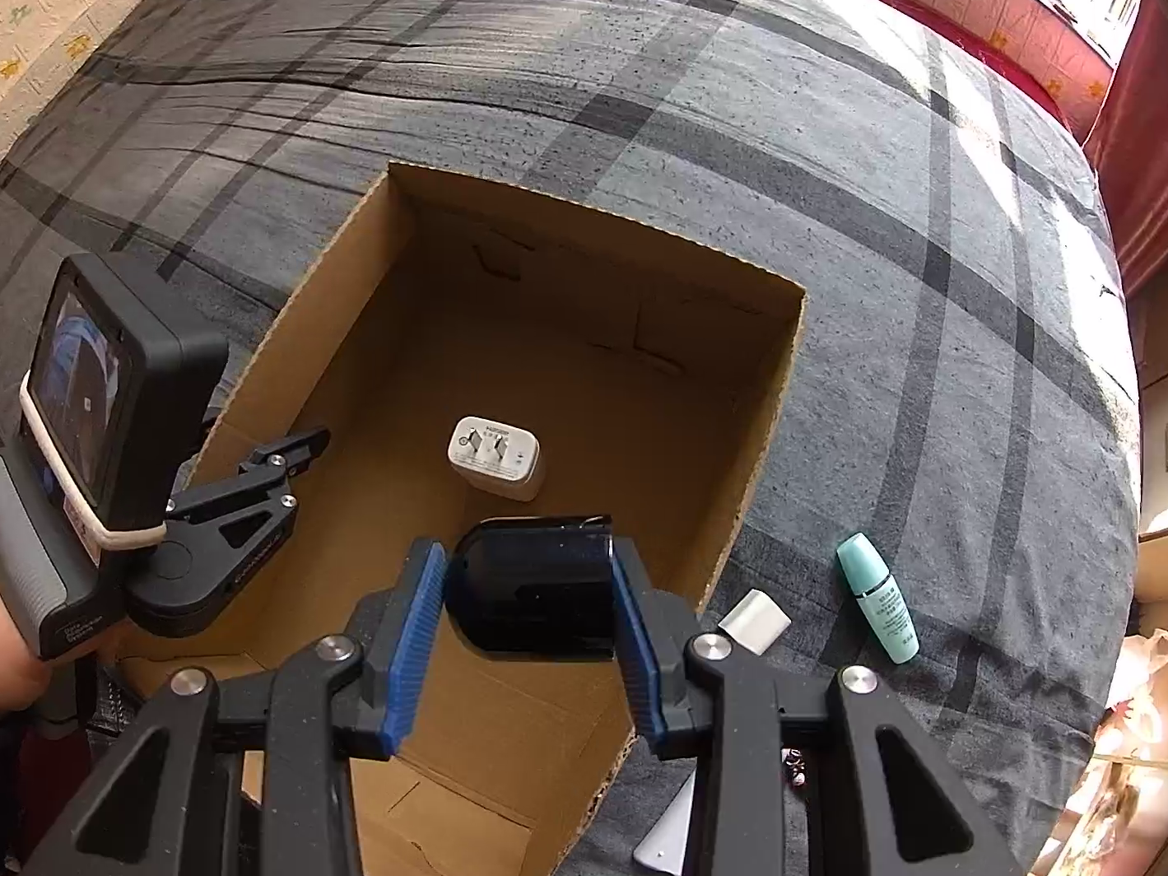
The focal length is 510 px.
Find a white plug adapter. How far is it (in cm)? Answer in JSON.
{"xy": [495, 457], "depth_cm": 24.1}
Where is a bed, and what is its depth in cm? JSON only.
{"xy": [534, 56], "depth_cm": 42.2}
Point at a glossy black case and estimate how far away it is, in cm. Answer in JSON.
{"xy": [534, 583], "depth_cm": 10.6}
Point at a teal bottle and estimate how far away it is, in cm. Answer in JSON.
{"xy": [877, 597], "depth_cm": 22.4}
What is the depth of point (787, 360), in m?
0.179
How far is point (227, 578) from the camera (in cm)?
15.3
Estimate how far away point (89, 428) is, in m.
0.110
